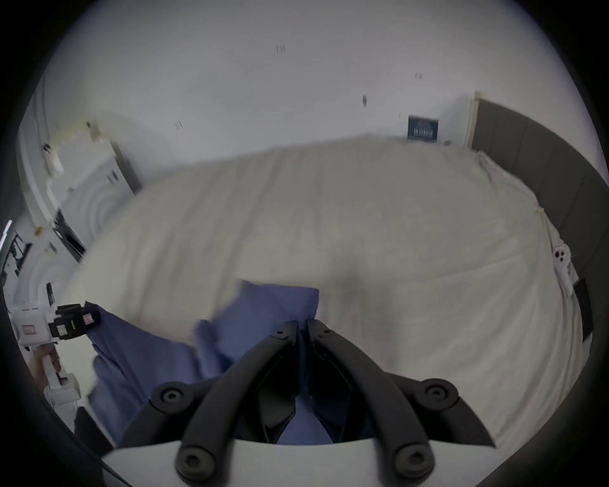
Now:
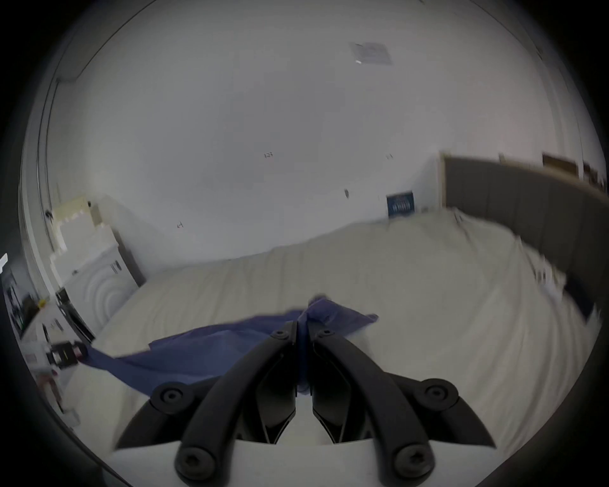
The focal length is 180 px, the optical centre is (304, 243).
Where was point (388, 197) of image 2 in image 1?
[411, 117]
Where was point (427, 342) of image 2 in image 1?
[430, 257]
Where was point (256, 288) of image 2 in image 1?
[244, 176]
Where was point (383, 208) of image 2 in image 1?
[403, 126]
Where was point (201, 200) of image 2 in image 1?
[203, 97]
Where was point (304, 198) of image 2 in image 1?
[316, 97]
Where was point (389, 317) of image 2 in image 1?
[387, 217]
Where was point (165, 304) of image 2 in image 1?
[153, 200]
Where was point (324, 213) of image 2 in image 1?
[335, 117]
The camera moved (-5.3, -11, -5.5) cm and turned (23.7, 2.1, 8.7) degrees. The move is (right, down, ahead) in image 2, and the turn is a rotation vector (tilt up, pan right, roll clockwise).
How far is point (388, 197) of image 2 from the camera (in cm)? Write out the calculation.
Same point in image 1: (411, 117)
Lens distortion: too large to triangulate
Depth ≈ 91.0 cm
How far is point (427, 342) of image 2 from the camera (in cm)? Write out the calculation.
Same point in image 1: (430, 257)
Lens distortion: too large to triangulate
Depth ≈ 27.1 cm
